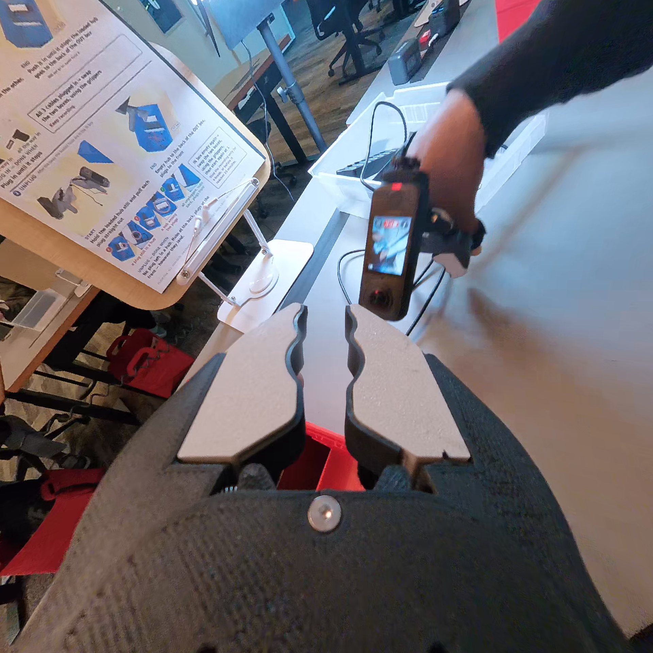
(1) If you stretched a string from pixel <227, 245> straight to pixel <582, 215>, how long would it be?
Solution: A string stretched from pixel <227, 245> to pixel <582, 215> would measure 2288 mm.
(2) If you stretched a string from pixel <302, 264> straight to pixel <513, 453>, how long would it be?
Solution: A string stretched from pixel <302, 264> to pixel <513, 453> would measure 515 mm.
(3) If you stretched a string from pixel <453, 387> straight to pixel <19, 169>, how long would it be?
Solution: A string stretched from pixel <453, 387> to pixel <19, 169> would measure 514 mm.
(4) When you look at this picture and think about how far things are from the camera, which would you say is nearer, pixel <127, 278> or pixel <302, 264>?
Solution: Between pixel <127, 278> and pixel <302, 264>, the one that comes first in depth is pixel <127, 278>.
(5) Could you estimate how far pixel <19, 169> is from the camera?
Solution: The distance between the lens and pixel <19, 169> is 326 mm.
(6) What's the distance from my viewpoint to pixel <513, 453>?
Solution: The estimated depth of pixel <513, 453> from the camera is 64 mm.
